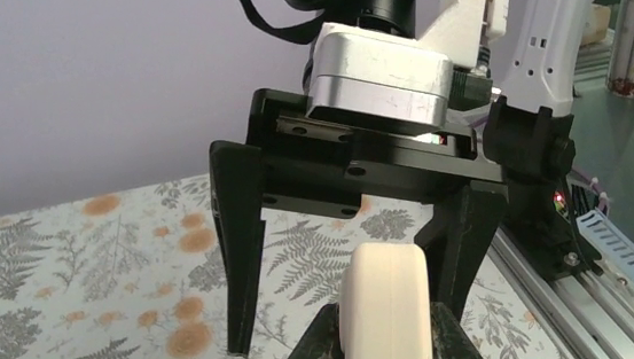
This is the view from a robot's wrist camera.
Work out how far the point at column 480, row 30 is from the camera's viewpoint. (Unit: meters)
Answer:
0.163 m
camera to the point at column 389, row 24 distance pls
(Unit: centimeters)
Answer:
24.1 cm
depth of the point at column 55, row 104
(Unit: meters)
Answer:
0.695 m
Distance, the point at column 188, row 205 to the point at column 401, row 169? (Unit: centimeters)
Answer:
51.7 cm
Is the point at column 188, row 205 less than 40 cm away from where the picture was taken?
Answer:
no
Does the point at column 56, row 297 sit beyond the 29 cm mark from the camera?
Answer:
yes
